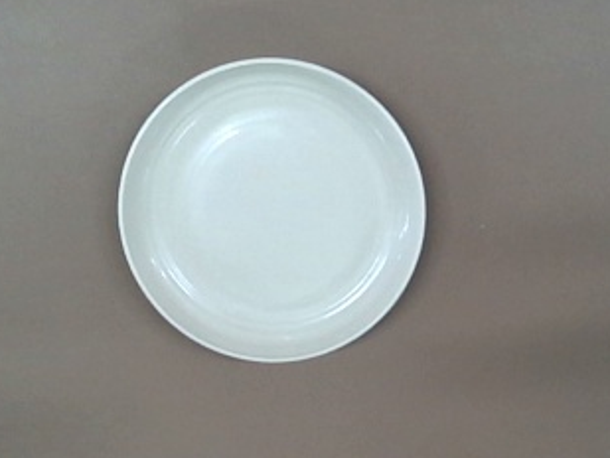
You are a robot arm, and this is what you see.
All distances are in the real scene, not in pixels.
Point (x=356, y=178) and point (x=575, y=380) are 0.214 meters apart.
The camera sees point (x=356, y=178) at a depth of 0.510 meters.
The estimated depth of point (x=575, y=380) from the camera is 0.534 meters.
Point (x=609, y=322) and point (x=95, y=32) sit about 0.397 meters from each other.
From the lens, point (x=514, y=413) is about 0.539 meters away.
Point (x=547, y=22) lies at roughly 0.495 meters from the camera.
